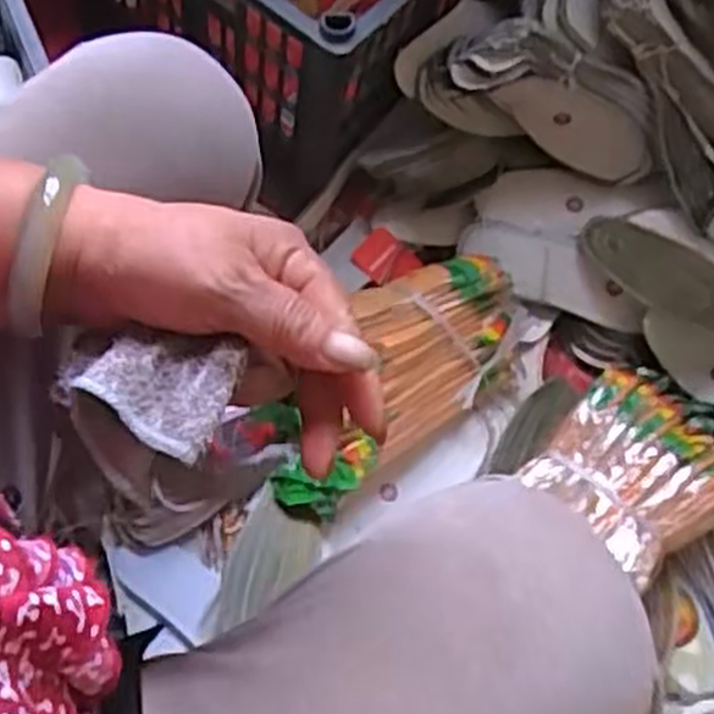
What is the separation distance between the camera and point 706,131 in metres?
0.892

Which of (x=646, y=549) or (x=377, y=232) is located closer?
(x=646, y=549)

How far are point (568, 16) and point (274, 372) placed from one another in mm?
562

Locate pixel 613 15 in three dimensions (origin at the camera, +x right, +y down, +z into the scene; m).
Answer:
(0.214, -0.290, 0.802)

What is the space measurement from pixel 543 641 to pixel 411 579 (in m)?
0.049

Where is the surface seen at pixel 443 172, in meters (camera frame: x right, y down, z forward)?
(0.078, -0.173, 0.880)

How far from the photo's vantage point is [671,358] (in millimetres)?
887

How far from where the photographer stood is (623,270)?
34.87 inches

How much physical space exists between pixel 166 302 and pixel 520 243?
59.7cm

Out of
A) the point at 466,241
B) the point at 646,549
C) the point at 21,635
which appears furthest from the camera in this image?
the point at 466,241

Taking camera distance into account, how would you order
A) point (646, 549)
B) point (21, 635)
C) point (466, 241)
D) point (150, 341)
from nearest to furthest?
1. point (21, 635)
2. point (150, 341)
3. point (646, 549)
4. point (466, 241)

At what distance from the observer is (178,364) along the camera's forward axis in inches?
13.79

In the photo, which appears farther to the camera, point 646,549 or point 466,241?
point 466,241

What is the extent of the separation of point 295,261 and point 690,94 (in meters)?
0.630

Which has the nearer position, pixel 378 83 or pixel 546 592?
pixel 546 592

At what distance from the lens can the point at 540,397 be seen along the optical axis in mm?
870

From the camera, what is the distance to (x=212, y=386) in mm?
344

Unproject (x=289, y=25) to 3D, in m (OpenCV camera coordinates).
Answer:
(-0.050, -0.250, 0.689)

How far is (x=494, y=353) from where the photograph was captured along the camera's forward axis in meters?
0.822

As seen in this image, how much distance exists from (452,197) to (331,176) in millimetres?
118

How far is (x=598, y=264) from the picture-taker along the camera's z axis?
2.902ft

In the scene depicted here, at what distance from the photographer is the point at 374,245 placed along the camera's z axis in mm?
898

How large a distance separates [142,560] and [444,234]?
0.394 metres
